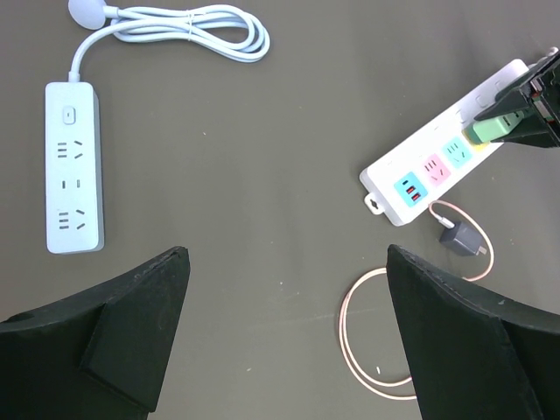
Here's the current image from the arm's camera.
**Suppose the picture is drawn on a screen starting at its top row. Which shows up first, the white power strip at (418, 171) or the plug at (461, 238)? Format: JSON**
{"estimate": "the white power strip"}

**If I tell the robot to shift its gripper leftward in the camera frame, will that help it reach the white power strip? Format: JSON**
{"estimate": "no"}

